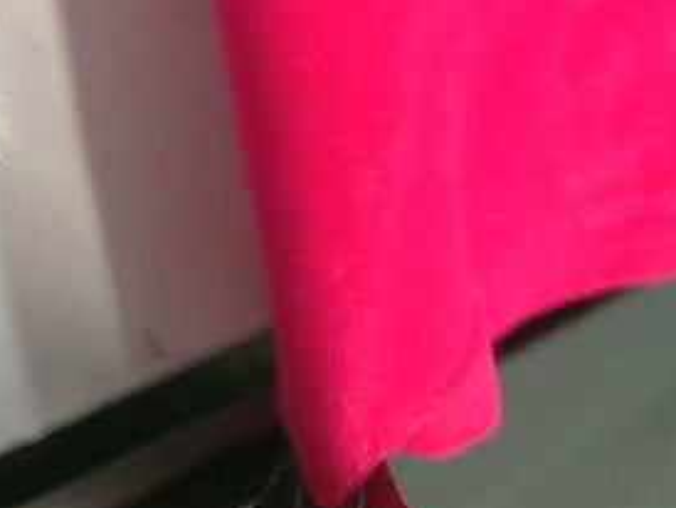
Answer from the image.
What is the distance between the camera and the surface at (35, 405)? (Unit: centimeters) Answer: 11.5 centimeters.
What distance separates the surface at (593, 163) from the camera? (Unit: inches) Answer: About 6.0 inches from the camera.
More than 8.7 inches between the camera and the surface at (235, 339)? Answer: no
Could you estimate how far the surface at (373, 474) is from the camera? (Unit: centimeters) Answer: The surface at (373, 474) sits about 12.6 centimeters away.
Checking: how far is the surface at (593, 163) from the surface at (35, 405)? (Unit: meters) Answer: About 0.090 meters, straight-line.
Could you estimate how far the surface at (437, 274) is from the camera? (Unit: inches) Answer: Close to 4.9 inches.
